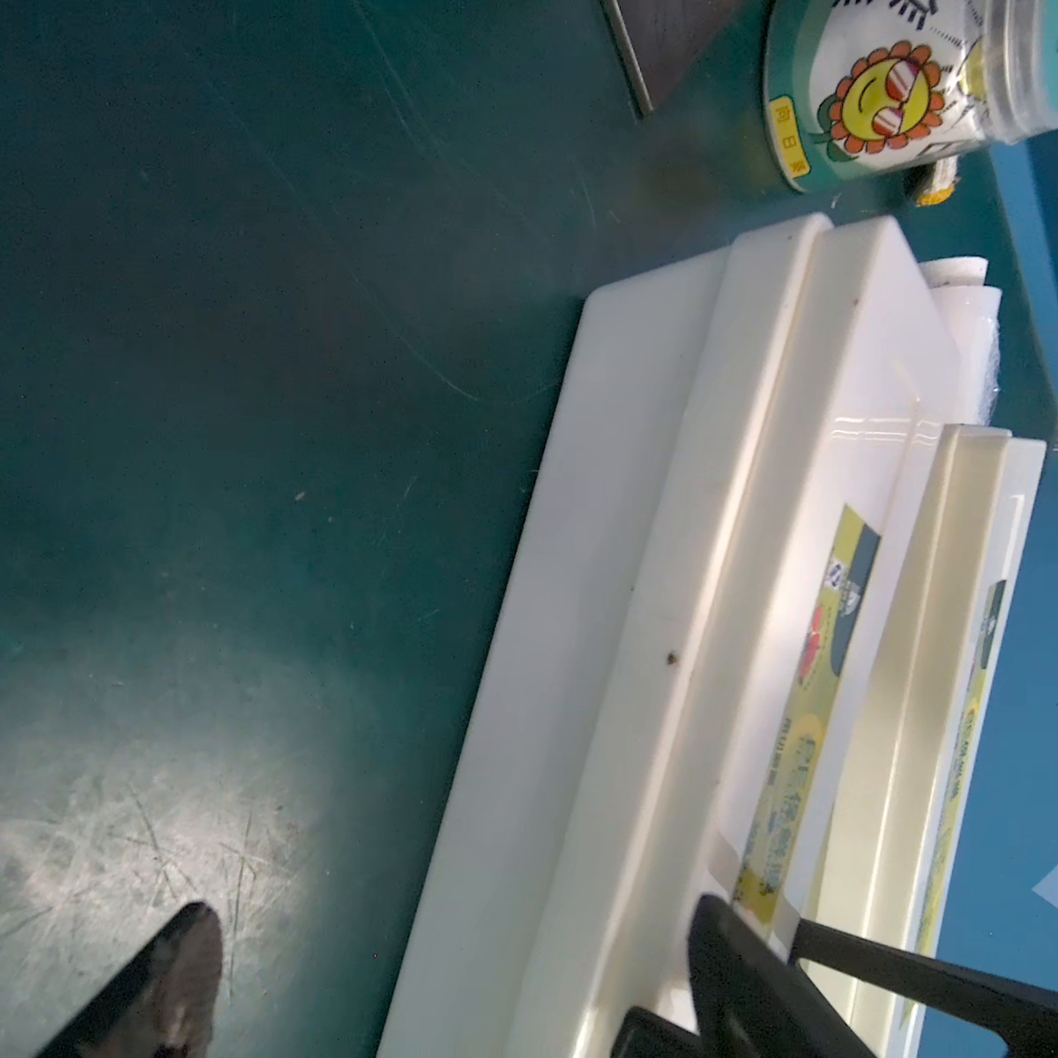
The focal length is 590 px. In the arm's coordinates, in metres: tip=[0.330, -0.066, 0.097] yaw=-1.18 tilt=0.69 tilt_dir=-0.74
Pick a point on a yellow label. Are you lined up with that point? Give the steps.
Yellow label: pixel (783, 115)
Spot straight below the gripper: (271, 716)
Error right in the image ≈ 0.212 m
Error up in the image ≈ 0.187 m
Image right, in the arm's axes = (cos(yaw), sin(yaw)) = (cos(-1.18), sin(-1.18)) = (0.381, -0.925)
Image up, in the arm's axes = (-sin(yaw), cos(yaw)) = (0.925, 0.381)
Move = error right · image right + error up · image up = 0.212 · (0.381, -0.925) + 0.187 · (0.925, 0.381) = (0.254, -0.125) m
Goal = tip + move = (0.330, -0.066) + (0.254, -0.125) = (0.584, -0.191) m
Distance to move = √(0.254² + (-0.125)²) = 0.283 m
Lined up (within 0.02 m)? 0.283 ≥ 0.02, so no
